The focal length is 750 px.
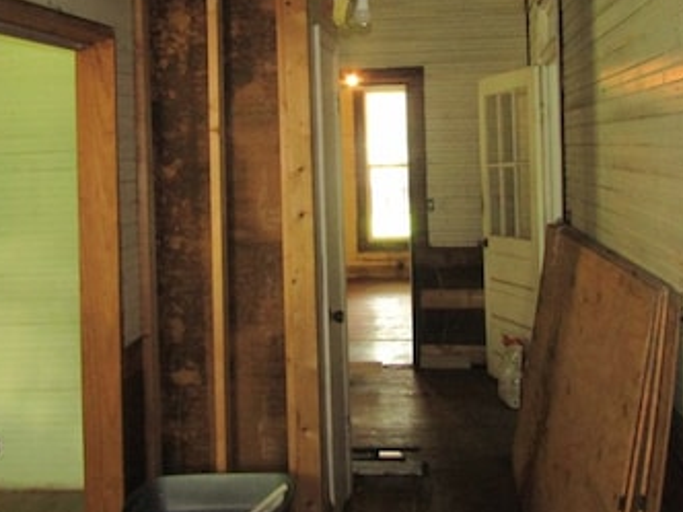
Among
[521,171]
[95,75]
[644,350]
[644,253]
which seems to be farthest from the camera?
[521,171]

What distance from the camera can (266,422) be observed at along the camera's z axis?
131 inches

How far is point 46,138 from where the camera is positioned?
12.6 feet

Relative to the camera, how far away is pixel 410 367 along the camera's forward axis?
20.7 ft

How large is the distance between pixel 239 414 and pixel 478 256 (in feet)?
10.7

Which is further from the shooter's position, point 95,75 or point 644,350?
point 95,75

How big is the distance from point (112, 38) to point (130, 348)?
1.25 metres

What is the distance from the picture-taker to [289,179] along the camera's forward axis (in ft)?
10.1

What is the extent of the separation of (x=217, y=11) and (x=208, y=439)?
1801 millimetres

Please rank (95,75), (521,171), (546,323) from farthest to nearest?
(521,171), (546,323), (95,75)

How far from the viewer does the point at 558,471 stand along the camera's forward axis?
2912 mm

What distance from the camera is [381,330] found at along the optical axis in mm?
7710

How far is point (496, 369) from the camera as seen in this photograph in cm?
571

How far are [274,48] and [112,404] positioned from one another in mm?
1571

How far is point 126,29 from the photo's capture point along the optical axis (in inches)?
120

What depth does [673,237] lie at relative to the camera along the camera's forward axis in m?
2.11

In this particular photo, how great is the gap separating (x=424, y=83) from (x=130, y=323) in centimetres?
370

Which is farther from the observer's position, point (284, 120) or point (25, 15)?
point (284, 120)

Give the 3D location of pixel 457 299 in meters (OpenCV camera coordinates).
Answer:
(0.96, 0.34, 6.19)

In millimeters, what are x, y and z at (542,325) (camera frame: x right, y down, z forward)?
(1016, 343, 3819)

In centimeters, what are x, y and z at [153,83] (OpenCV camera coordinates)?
(-80, -74, 316)

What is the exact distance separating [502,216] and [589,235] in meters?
2.12

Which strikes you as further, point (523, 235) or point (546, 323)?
point (523, 235)
